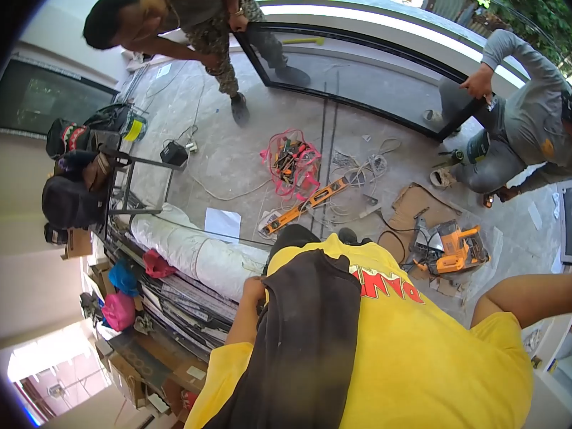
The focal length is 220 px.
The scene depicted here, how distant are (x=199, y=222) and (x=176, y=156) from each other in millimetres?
536

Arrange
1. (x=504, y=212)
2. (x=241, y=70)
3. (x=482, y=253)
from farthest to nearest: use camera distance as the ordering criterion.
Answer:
(x=241, y=70), (x=504, y=212), (x=482, y=253)

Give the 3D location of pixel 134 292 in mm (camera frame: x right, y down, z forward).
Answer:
(-1330, 664, 1488)

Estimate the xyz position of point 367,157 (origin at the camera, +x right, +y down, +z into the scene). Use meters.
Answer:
(0.466, -0.331, 1.179)

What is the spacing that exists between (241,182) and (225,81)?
67.4 centimetres

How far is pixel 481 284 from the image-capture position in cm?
96.5

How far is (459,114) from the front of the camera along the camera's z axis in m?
0.752

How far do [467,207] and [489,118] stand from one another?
60.8cm

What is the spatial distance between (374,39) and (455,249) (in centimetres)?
94.3

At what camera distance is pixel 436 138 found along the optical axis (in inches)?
41.28

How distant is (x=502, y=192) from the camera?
29.57 inches

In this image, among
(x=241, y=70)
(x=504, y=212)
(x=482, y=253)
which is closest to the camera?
(x=482, y=253)

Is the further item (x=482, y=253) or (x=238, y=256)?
(x=238, y=256)

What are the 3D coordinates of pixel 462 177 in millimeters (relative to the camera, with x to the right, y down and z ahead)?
(890, -196, 840)

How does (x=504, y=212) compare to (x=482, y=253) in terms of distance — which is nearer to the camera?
(x=482, y=253)

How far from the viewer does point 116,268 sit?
1.478m

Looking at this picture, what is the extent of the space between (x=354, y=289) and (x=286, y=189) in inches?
41.75

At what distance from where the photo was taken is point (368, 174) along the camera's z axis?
3.912ft

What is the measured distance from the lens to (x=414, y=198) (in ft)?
3.669

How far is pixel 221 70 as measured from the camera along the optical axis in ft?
3.355

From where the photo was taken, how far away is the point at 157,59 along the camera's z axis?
1622mm

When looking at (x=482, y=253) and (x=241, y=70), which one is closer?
(x=482, y=253)

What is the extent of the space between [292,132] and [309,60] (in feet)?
1.987
